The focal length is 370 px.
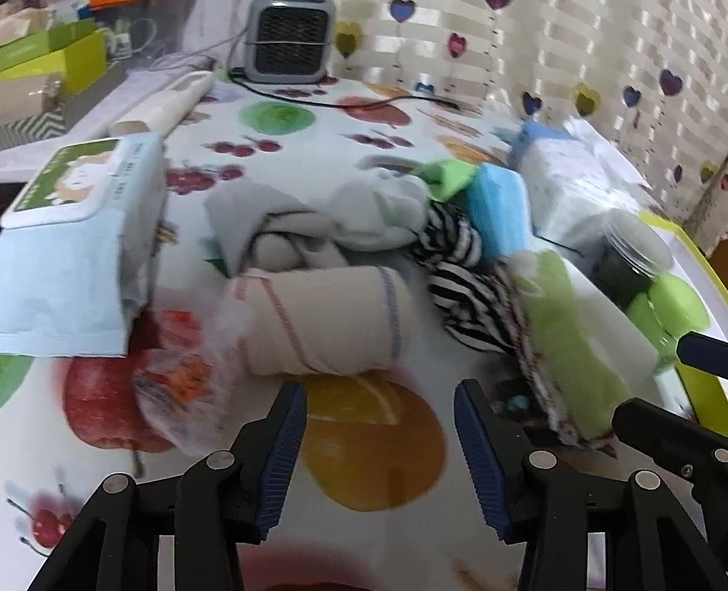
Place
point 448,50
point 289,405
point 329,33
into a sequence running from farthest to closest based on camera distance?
point 448,50, point 329,33, point 289,405

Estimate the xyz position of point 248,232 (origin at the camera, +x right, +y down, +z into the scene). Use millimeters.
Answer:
(-59, -32, 180)

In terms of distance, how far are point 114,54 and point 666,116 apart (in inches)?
45.56

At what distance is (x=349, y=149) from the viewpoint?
1.085 feet

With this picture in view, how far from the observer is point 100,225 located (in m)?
0.134

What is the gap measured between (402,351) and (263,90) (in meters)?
0.418

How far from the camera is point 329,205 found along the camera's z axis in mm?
206

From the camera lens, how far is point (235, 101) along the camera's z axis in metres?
0.382

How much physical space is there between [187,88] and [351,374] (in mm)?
380

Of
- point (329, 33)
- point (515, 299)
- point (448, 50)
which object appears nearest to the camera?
point (515, 299)

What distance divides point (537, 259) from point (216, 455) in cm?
17.2

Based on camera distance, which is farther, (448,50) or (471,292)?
(448,50)

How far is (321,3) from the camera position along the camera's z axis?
0.368m

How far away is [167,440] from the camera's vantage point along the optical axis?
13.8 centimetres

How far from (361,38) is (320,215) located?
1.714ft

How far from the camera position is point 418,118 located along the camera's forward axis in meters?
0.426

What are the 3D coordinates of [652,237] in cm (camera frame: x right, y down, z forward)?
(22.9, -4.6, 22.6)

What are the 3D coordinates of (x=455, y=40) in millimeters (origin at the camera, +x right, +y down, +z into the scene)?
(160, -458, 533)

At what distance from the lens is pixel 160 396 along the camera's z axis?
124mm

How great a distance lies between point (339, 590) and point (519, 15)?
80.3cm

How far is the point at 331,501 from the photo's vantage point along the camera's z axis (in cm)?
13.5

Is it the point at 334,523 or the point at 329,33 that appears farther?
the point at 329,33
